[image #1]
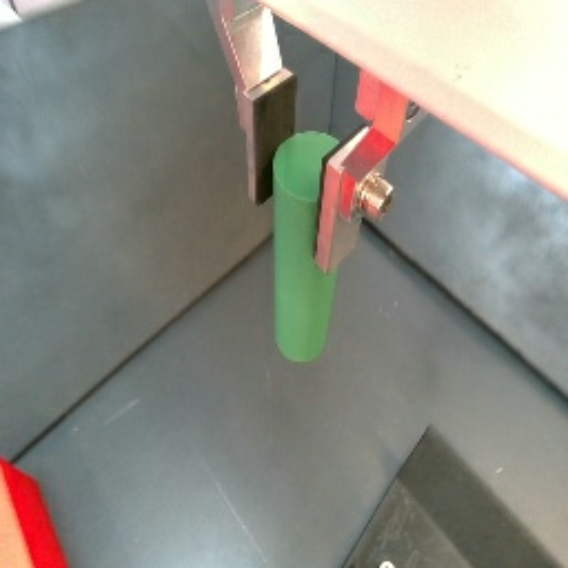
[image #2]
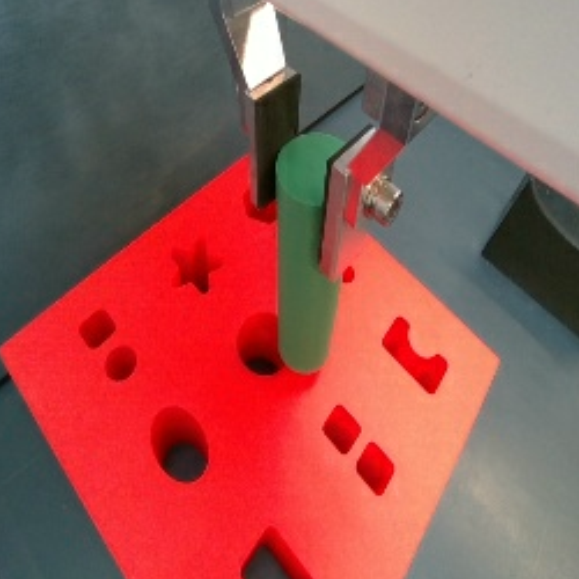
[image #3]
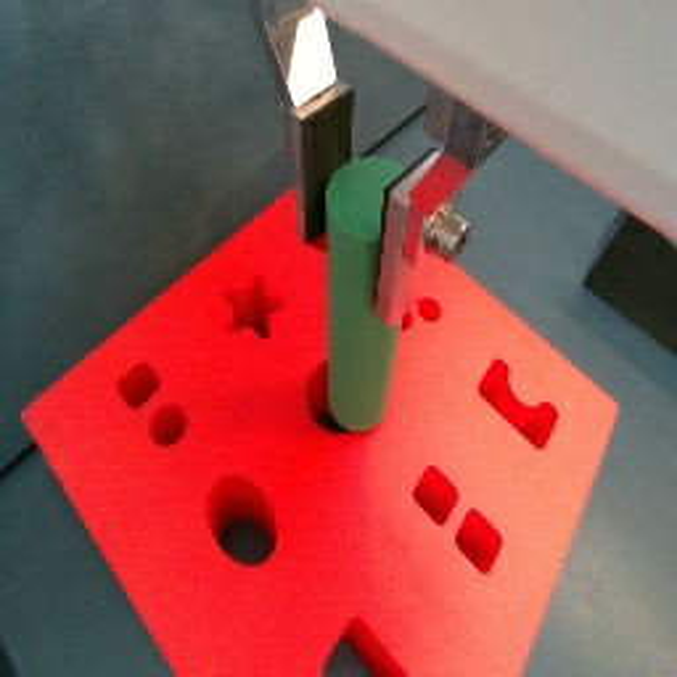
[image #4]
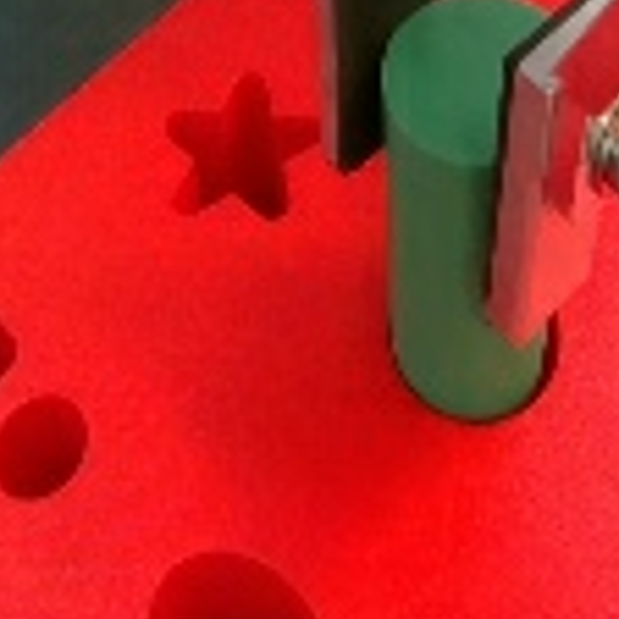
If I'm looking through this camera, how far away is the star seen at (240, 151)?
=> Roughly 22.4 cm.
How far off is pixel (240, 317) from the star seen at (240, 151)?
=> It comes to 5.3 cm.
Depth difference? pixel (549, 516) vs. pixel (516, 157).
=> 3.9 cm.
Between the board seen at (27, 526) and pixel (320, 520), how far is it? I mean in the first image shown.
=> Straight line: 19.3 cm.
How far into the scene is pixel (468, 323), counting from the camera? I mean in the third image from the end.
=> I'd estimate 33.1 cm.
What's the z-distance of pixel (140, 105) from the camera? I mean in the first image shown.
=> 29.9 cm, roughly.
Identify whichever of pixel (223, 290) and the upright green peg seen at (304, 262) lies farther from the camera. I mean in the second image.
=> I'd go with pixel (223, 290).
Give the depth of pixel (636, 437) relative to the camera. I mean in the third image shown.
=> Looks like 29.1 cm.
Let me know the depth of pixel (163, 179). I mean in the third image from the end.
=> It's roughly 31.1 cm from the lens.
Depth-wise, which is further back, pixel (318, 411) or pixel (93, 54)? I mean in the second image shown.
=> The farther one is pixel (93, 54).
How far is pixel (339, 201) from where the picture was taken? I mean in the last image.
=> It's about 19.5 cm away.
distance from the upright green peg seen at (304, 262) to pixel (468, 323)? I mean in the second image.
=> Close to 23.9 cm.
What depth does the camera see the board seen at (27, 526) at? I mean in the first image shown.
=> I'd say 21.6 cm.
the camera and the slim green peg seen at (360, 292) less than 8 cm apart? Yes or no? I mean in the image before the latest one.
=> No.
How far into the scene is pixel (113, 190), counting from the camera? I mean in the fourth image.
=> Somewhere near 20.3 cm.
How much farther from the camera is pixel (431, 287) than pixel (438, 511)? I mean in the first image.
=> Pixel (431, 287) sits 10.8 cm further back.
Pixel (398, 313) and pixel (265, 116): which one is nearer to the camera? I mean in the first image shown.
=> Should be pixel (265, 116).
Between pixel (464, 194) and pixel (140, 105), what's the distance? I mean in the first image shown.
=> 30.6 cm or so.
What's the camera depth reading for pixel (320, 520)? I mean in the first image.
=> 25.5 cm or so.
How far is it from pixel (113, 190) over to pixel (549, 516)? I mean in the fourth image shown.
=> They're about 11.1 cm apart.
